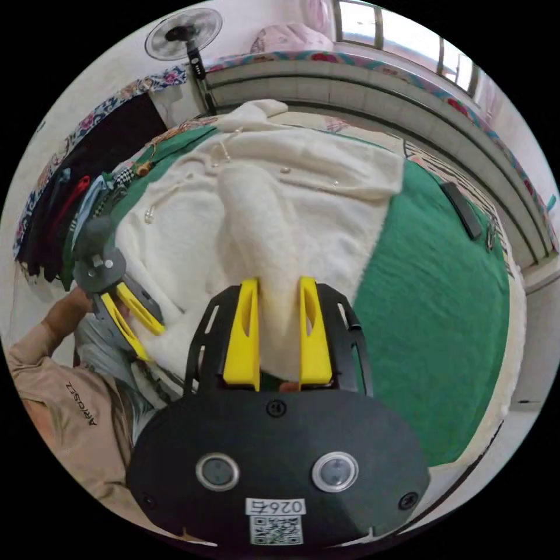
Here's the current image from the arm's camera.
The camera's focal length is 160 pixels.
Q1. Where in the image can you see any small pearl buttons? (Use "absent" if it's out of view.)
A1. 286,171

